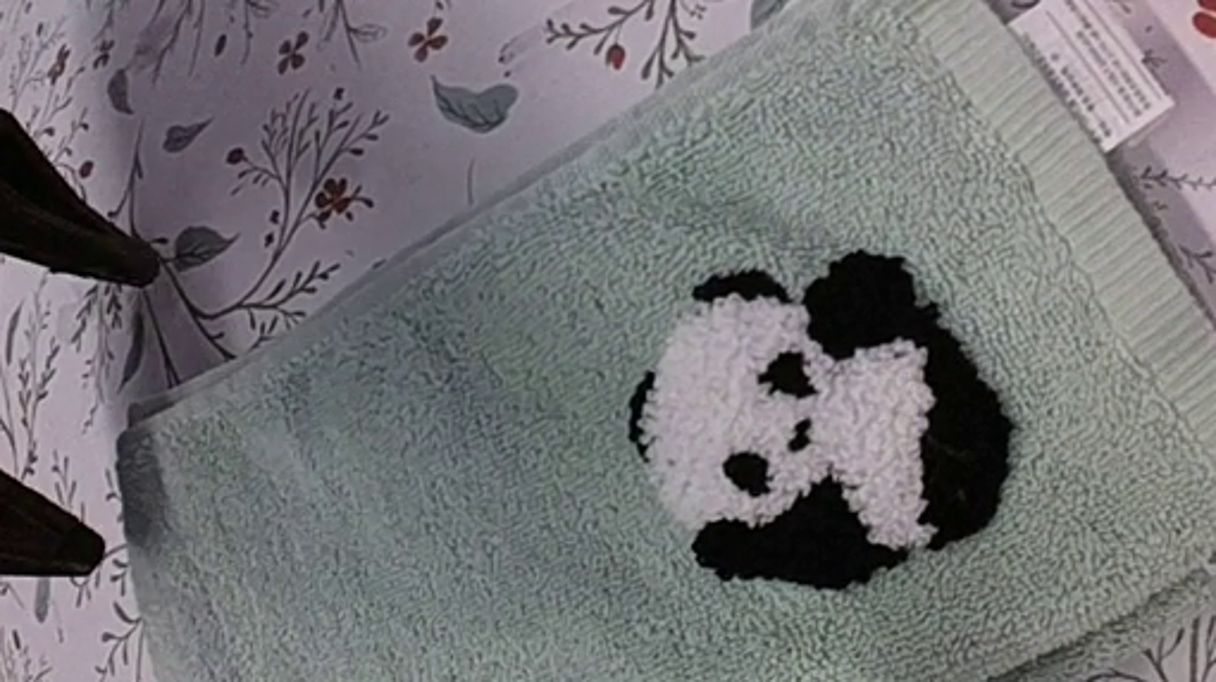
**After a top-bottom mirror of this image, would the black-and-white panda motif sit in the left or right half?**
right

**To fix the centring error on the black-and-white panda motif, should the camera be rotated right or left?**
right

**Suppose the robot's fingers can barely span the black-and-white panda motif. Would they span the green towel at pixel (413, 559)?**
no

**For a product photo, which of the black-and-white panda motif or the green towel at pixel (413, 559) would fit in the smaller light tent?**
the black-and-white panda motif

